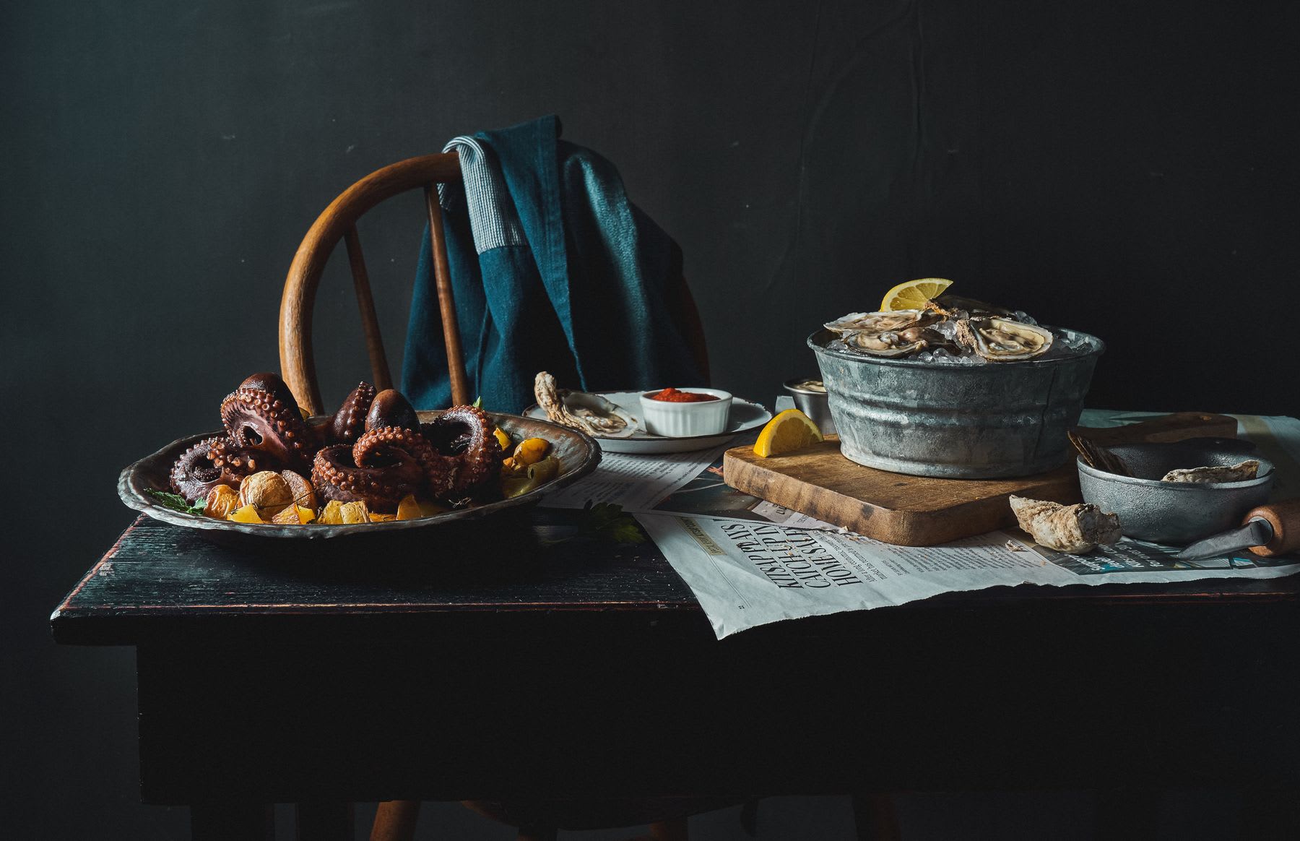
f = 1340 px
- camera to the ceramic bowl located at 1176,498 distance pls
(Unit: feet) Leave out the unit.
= 3.0
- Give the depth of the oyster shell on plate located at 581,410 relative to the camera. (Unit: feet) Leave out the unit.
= 4.2
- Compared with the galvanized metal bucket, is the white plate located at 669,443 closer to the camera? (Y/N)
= N
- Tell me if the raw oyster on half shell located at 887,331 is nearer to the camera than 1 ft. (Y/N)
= N
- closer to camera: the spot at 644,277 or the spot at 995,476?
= spot at 995,476
